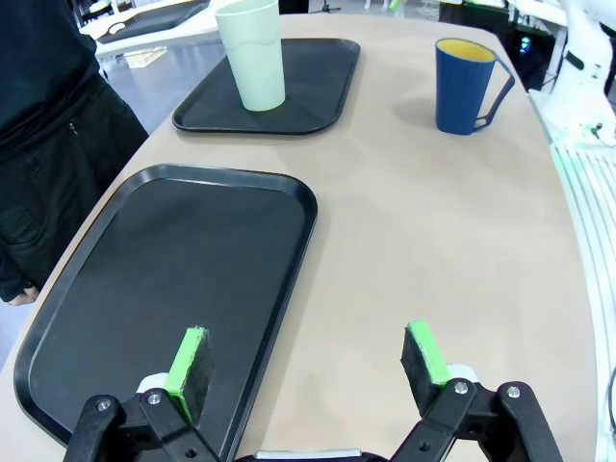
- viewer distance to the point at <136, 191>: 41.5 centimetres.
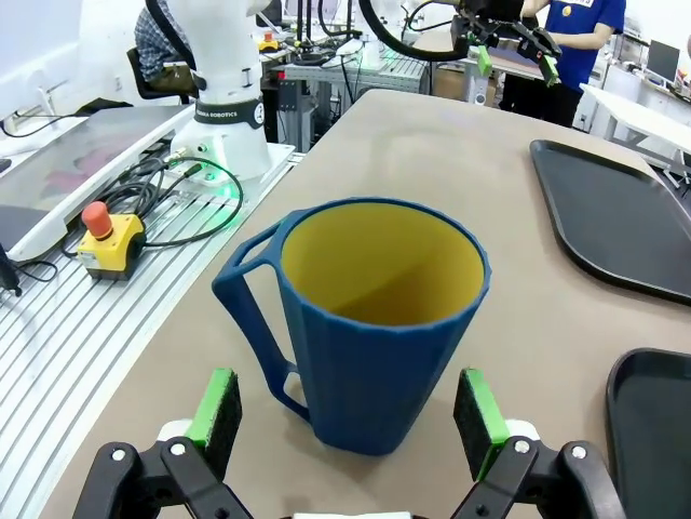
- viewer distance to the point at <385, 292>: 19.2 centimetres.
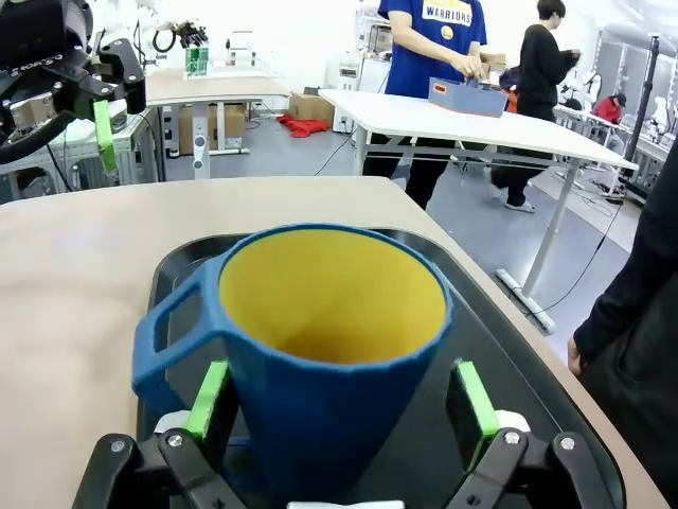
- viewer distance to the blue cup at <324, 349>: 13.5 centimetres.
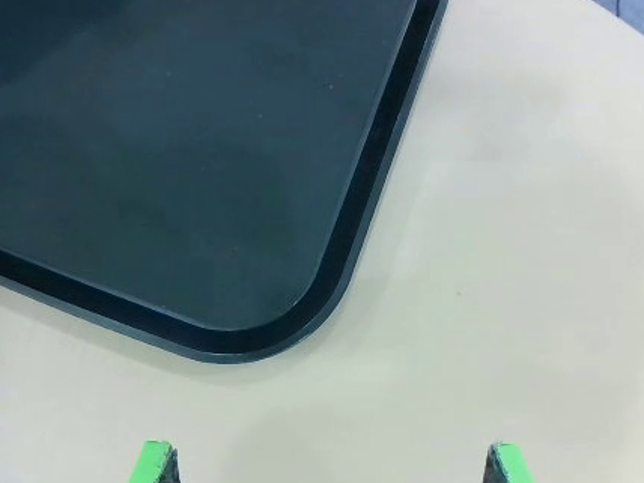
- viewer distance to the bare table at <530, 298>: 27.7 centimetres.
